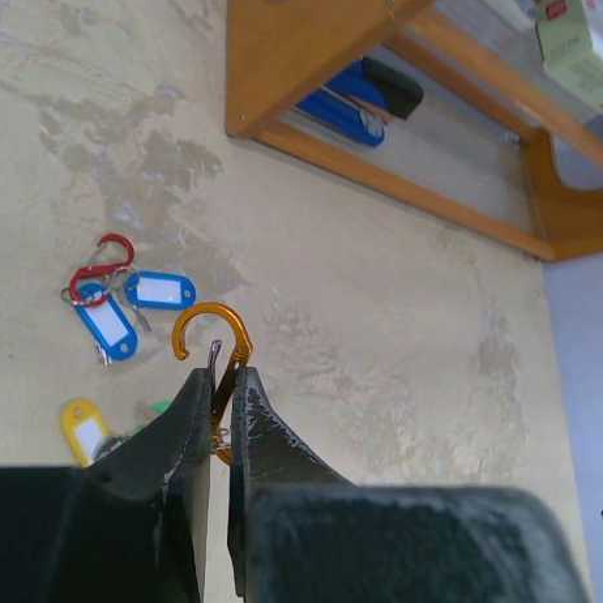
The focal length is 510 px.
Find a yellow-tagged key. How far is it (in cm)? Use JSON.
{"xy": [84, 427], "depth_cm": 27.1}
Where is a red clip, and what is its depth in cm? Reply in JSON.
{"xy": [89, 270], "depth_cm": 28.6}
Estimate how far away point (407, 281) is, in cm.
47.8
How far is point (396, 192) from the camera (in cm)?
46.0
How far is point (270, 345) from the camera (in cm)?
36.3
